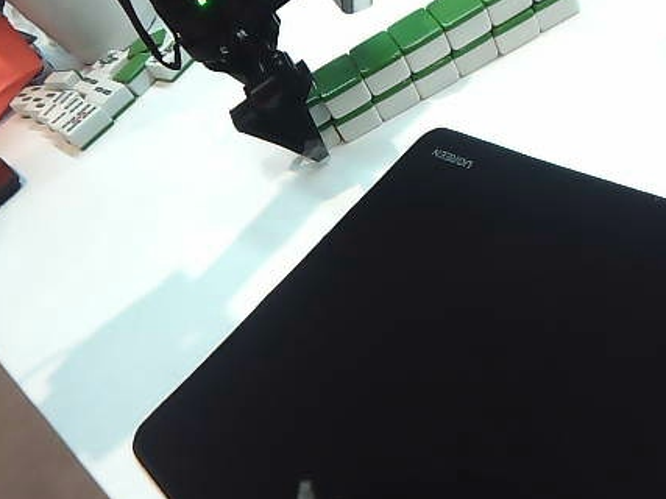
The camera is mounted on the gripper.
I'd like the distance from the camera to the point at (596, 203). In inches, please. Number only. -> 15.0
Can you tell how far the point at (41, 19) is from the camera? In inches, please. Number only. -> 31.3
Distance between the point at (41, 19) and the point at (644, 53) please
In inches, please. Number only. -> 25.0
